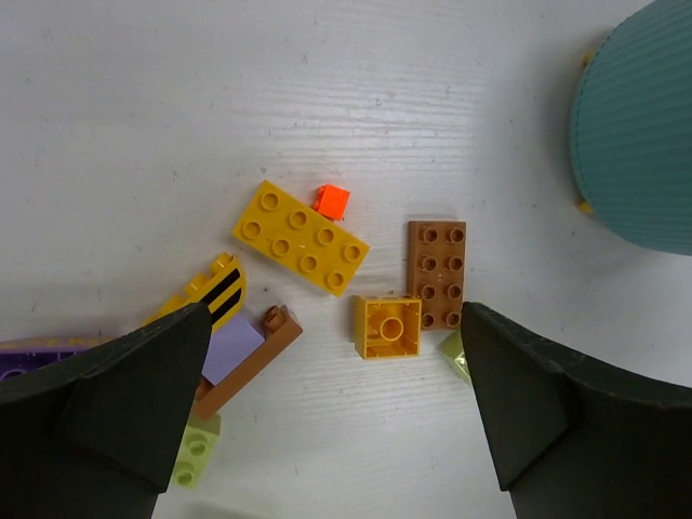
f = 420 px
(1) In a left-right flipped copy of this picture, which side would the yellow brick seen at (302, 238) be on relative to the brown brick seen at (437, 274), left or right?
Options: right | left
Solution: right
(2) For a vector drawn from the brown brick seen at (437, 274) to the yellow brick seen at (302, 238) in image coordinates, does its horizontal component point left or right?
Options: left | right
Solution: left
